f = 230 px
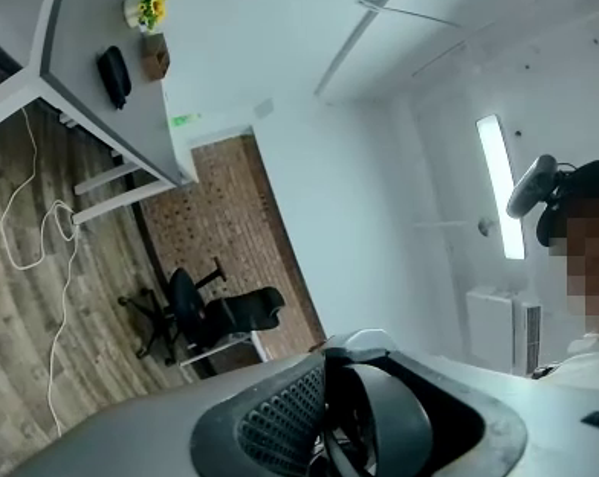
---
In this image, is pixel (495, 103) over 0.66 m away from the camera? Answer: Yes
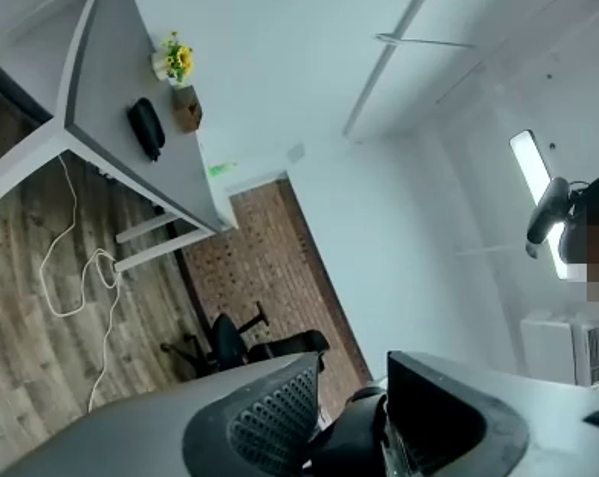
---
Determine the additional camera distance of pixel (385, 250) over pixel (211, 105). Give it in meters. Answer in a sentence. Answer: The depth of pixel (385, 250) minus the depth of pixel (211, 105) comes out to 0.96 m.
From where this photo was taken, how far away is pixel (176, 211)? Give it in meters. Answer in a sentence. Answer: Pixel (176, 211) lies at roughly 0.86 m from the camera.
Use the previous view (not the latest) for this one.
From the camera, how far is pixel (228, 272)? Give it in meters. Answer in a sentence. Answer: Along the camera's viewing axis, pixel (228, 272) is 2.45 m out.
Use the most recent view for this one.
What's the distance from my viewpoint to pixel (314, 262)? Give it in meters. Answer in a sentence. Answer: The distance between the lens and pixel (314, 262) is 2.48 m.
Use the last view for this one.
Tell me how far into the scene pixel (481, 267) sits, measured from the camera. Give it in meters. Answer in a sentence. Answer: From where the picture was taken, pixel (481, 267) is about 2.11 m away.
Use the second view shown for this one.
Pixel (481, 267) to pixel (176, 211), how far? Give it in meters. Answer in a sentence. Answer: Going straight from pixel (481, 267) to pixel (176, 211) covers 2.87 m.
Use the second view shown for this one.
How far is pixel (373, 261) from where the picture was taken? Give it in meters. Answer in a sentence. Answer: In camera coordinates, pixel (373, 261) has a depth of 2.33 m.
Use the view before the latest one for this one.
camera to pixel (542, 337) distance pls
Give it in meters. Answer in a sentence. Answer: Measured from the camera, pixel (542, 337) is 1.41 m away.
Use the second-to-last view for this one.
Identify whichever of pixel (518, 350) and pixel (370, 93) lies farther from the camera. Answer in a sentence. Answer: Between pixel (518, 350) and pixel (370, 93), the object deeper in the scene is pixel (370, 93).
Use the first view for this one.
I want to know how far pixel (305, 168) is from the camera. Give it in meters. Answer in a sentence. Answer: Pixel (305, 168) is at a depth of 2.40 m.
